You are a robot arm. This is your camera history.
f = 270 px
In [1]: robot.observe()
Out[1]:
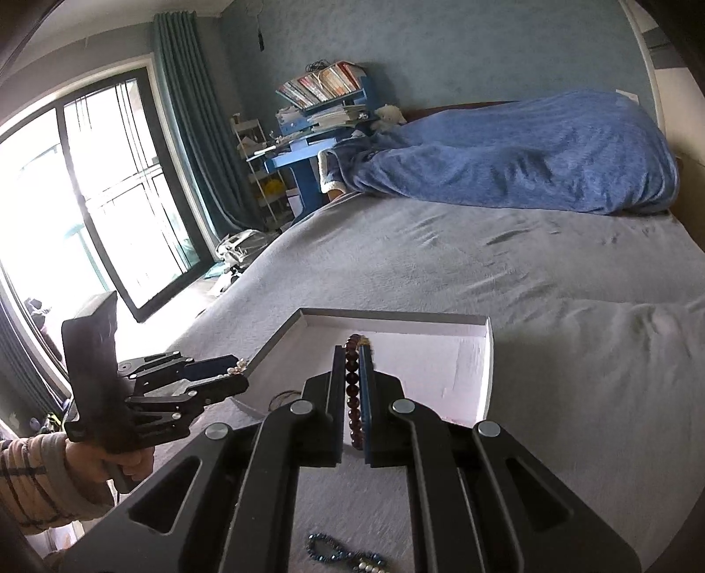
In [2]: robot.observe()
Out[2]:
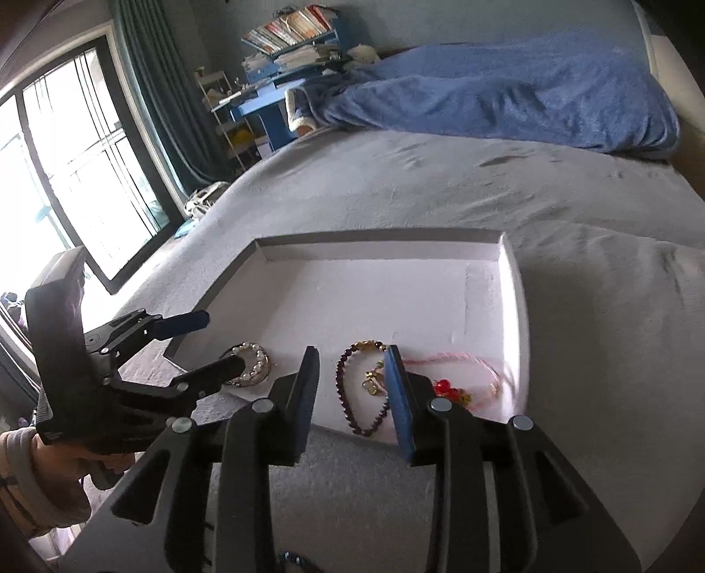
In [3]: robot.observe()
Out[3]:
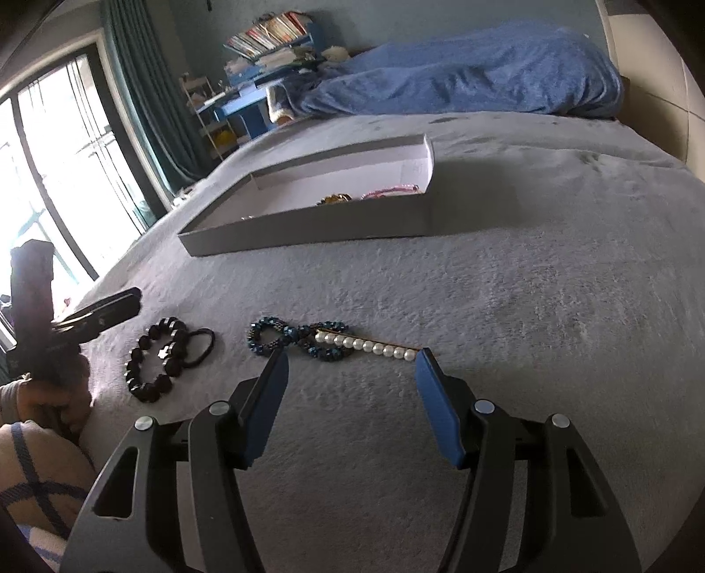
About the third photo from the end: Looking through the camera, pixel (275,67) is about 1.57 m away.
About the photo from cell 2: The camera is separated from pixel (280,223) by 0.43 m.
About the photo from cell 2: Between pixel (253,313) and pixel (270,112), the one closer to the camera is pixel (253,313).
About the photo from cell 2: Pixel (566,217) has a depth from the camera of 0.26 m.
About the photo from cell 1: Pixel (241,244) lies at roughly 1.71 m from the camera.
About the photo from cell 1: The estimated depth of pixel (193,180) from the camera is 1.68 m.
